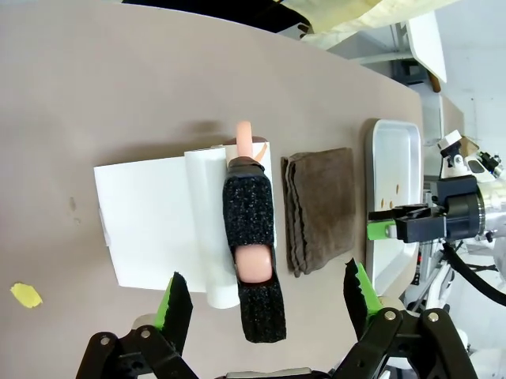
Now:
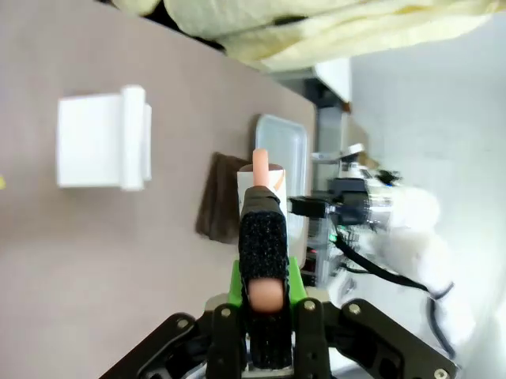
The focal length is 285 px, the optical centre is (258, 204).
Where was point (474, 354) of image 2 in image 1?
out of view
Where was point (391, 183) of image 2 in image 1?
[494, 170]
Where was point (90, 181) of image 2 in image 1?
[160, 286]
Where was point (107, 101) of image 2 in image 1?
[162, 170]
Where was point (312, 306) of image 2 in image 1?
on the gripper
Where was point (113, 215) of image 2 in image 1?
[200, 300]
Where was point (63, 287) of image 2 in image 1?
out of view
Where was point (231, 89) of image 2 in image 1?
[336, 95]
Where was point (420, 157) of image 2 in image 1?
out of view
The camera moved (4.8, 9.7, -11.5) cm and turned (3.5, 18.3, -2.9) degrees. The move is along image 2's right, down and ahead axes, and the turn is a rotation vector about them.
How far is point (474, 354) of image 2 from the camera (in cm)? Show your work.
Same point in image 1: out of view, so can't triangulate
Depth by eye ≈ 249.1 cm
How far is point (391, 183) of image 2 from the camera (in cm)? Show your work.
Same point in image 1: (494, 170)
Lens distortion: too large to triangulate
Depth by eye ≈ 193.0 cm
